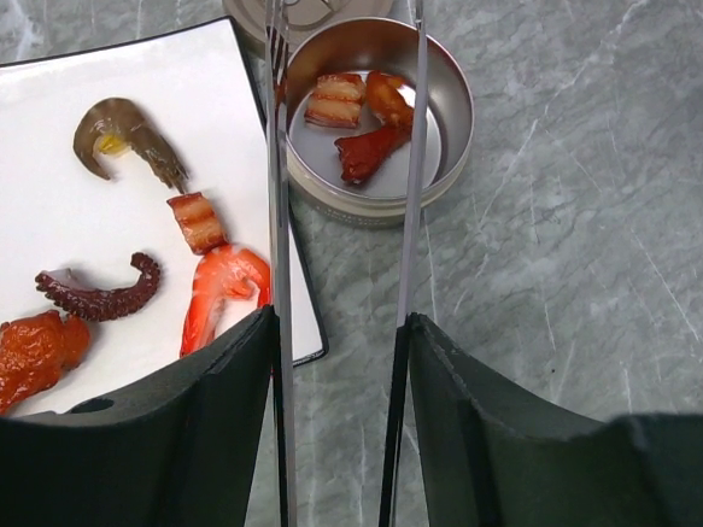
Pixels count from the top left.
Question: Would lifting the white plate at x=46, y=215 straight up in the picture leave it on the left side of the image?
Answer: yes

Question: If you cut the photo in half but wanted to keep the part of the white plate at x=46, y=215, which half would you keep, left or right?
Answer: left

